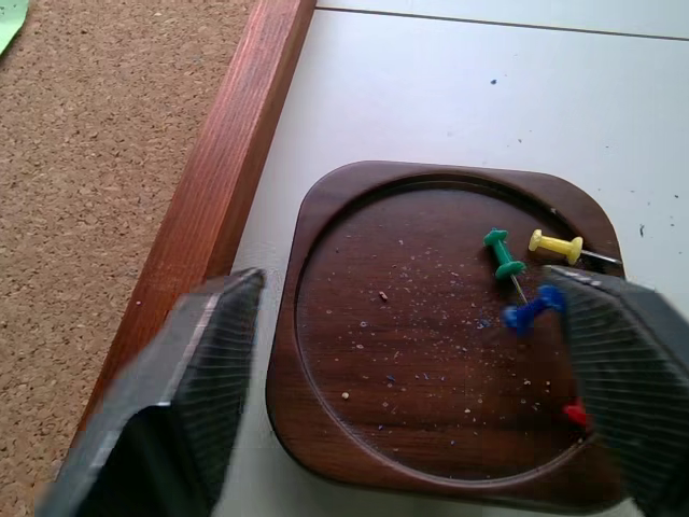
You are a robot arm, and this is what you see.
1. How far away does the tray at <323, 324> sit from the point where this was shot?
The tray at <323, 324> sits about 10.8 centimetres away.
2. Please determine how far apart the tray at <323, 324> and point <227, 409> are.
About 4.0 centimetres, straight-line.
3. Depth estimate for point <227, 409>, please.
Point <227, 409> sits about 7.2 centimetres away.
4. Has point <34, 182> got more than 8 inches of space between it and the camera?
no
